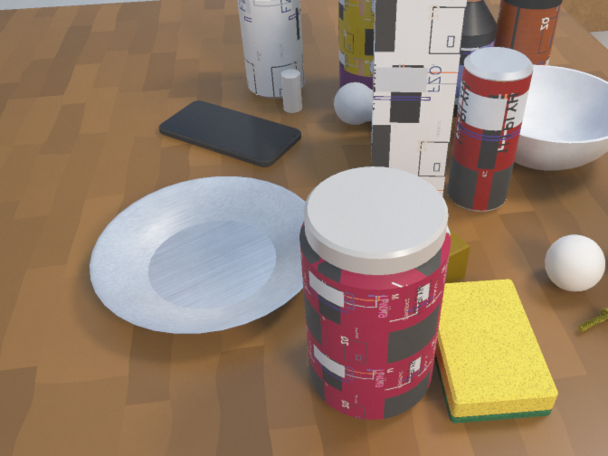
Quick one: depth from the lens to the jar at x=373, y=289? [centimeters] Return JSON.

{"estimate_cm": 30.2}

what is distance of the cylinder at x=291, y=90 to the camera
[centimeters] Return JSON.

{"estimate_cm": 65.9}

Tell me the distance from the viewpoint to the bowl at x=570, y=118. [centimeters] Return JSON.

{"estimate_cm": 61.5}

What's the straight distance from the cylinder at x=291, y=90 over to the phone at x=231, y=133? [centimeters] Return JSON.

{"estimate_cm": 8.3}

